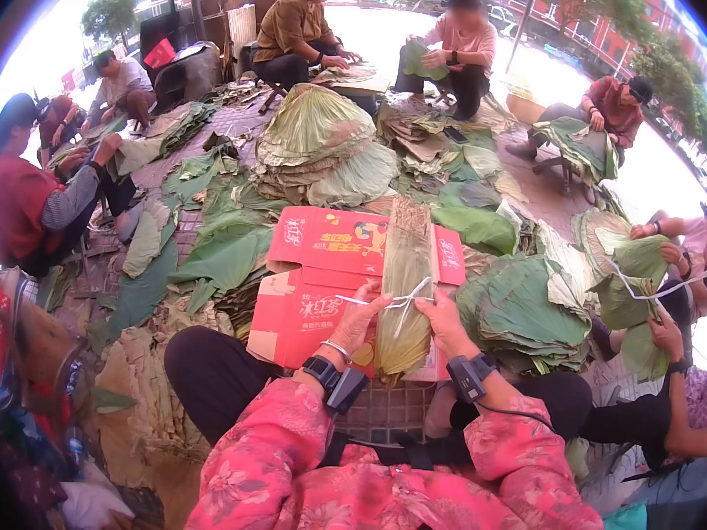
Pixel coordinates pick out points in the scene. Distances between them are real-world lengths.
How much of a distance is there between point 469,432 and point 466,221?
658 millimetres

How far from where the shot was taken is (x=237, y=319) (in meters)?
0.665

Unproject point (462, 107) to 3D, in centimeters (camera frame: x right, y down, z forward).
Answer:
(56.1, -84.3, 117.3)

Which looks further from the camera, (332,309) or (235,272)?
(235,272)

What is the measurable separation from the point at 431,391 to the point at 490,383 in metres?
0.402

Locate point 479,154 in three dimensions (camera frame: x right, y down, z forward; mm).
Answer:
(566, -509, 1070)

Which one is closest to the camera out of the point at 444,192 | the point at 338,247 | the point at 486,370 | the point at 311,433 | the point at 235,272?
the point at 311,433

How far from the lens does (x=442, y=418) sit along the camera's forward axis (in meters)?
0.565

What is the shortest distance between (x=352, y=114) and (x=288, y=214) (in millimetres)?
555

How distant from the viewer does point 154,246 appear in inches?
33.96

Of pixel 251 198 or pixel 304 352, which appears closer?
pixel 304 352

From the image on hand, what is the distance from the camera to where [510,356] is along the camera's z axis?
0.481 metres

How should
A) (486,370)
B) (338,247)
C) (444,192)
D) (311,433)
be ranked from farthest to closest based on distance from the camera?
(444,192), (338,247), (486,370), (311,433)

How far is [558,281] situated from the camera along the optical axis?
564 mm

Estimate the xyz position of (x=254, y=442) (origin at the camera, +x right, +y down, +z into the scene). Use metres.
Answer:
(-0.120, 0.209, 0.255)

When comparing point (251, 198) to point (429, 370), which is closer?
point (429, 370)

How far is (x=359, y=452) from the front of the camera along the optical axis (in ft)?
1.053

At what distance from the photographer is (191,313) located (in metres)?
0.640

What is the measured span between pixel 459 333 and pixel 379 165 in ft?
2.818

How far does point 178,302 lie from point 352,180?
0.740 meters

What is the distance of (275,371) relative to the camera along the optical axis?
0.500 m

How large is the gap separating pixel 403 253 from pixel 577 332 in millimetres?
477

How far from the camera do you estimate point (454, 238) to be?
26.53 inches
